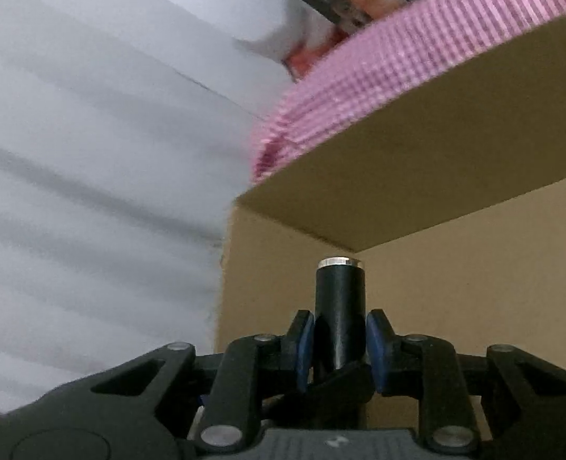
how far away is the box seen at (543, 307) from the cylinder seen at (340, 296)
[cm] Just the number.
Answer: 13.4
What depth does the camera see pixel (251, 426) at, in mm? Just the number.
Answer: 62
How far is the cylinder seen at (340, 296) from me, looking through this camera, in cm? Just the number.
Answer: 13.9
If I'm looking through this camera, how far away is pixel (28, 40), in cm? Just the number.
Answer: 100.4
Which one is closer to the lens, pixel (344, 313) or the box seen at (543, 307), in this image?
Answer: pixel (344, 313)
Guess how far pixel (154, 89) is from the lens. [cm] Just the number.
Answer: 127.1
